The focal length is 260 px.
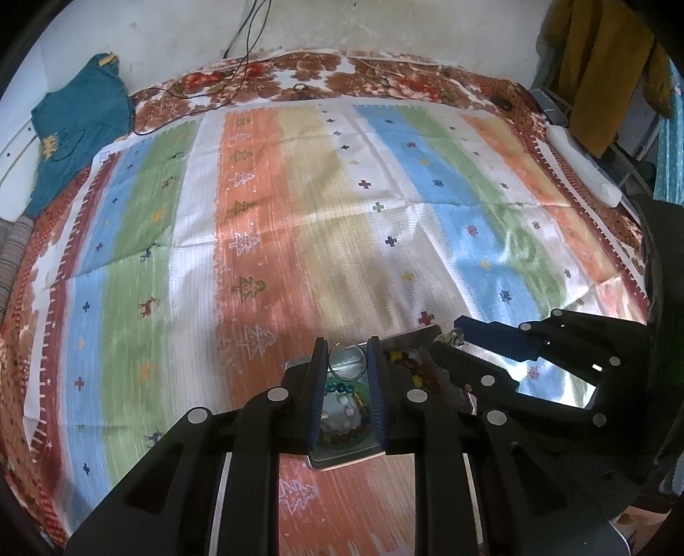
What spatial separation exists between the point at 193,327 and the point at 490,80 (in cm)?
127.4

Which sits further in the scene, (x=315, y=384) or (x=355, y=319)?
(x=355, y=319)

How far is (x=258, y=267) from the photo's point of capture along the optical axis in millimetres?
309

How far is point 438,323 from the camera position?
294 millimetres

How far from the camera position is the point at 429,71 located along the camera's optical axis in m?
0.689

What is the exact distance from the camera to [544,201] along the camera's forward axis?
47.5cm

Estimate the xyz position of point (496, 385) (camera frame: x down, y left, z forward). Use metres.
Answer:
(0.049, -0.071, 0.103)

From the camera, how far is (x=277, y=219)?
0.346m

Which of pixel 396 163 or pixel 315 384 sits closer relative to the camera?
pixel 315 384

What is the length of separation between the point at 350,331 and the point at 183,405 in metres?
0.199

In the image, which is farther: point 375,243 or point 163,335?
point 375,243

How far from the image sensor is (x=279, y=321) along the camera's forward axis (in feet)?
0.911

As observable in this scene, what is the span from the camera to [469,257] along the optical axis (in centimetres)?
35.1

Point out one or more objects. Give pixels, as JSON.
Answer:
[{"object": "thin metal ring", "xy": [346, 362]}, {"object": "metal tin", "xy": [342, 460]}, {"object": "teal garment", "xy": [77, 128]}]

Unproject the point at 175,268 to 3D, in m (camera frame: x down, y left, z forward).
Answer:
(-0.017, 0.221, 0.287)

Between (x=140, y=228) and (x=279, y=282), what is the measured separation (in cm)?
25.9

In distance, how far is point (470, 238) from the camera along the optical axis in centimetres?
36.7

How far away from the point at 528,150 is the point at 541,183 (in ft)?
0.586
